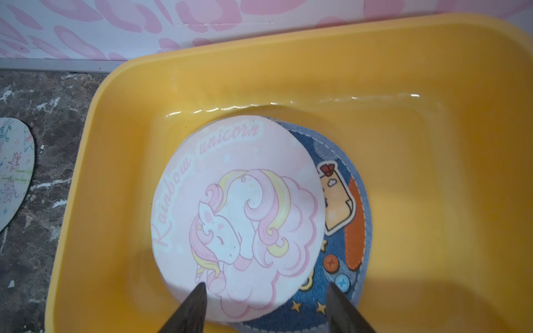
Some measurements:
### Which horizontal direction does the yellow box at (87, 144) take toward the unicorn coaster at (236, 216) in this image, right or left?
Right.

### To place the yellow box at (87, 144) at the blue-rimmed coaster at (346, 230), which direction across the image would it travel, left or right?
Right.

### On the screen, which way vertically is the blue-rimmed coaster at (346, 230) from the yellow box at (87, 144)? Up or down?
Down.

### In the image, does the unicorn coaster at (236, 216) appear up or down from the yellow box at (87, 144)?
Down.

